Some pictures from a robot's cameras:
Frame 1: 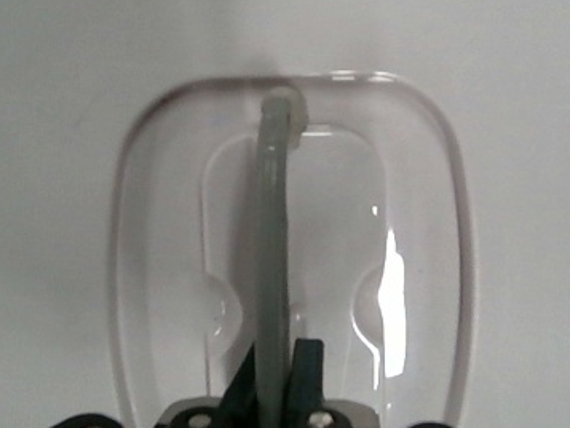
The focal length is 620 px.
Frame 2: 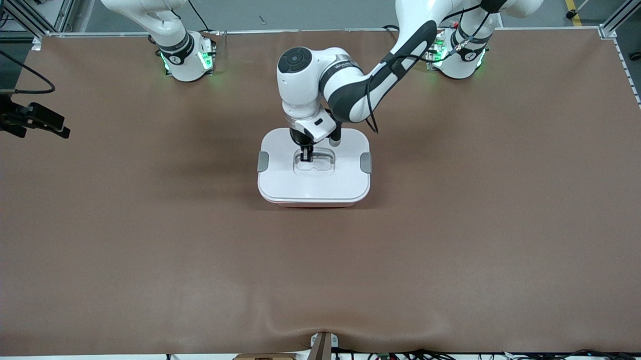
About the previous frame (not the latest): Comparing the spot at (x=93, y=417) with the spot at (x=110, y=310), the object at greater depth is the spot at (x=110, y=310).
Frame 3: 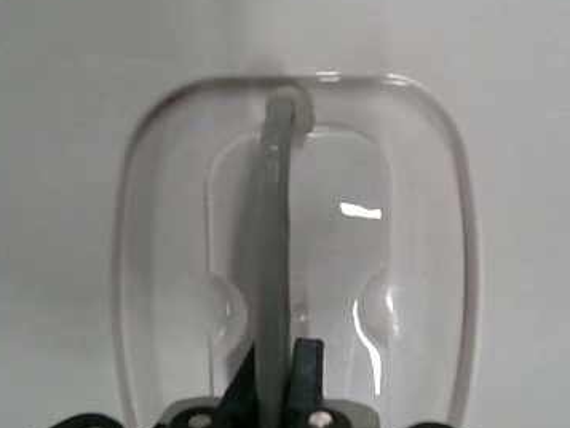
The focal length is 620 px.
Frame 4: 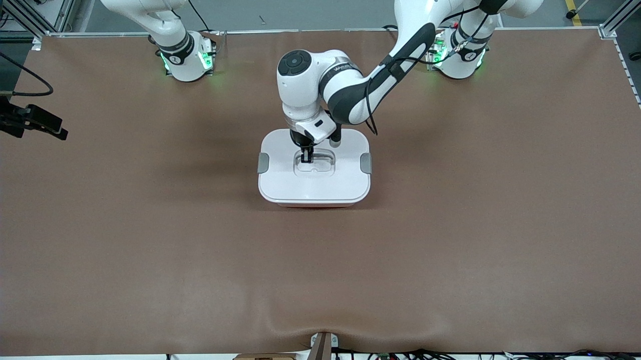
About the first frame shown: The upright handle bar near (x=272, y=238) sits 14.9 cm from the camera.
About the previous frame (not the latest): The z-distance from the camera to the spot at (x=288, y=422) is 13.0 cm.
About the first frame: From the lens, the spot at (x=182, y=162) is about 15.4 cm away.
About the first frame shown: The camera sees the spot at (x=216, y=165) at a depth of 15.3 cm.
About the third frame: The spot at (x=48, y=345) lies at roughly 17.2 cm from the camera.
